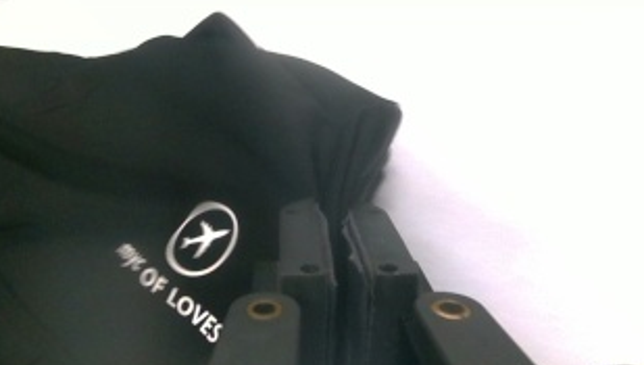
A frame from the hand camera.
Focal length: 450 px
Which of the point at (547, 307) and the point at (394, 13) is the camera farther from? Use a full sentence.
=> Checking the point at (547, 307) against the point at (394, 13), the farther from the camera turns out to be the point at (394, 13).
Which is nearer to the camera, would you say: the point at (432, 40) or the point at (301, 220)? Use a full sentence.
=> Between the point at (432, 40) and the point at (301, 220), the one more in the foreground is the point at (301, 220).
How far away from the viewer does the point at (86, 280) sit? Use a full sentence.
=> The depth of the point at (86, 280) is 15.2 cm.
How far off is the point at (155, 51) from whoever took this picture? Use a full sentence.
=> The estimated depth of the point at (155, 51) from the camera is 18.7 cm.
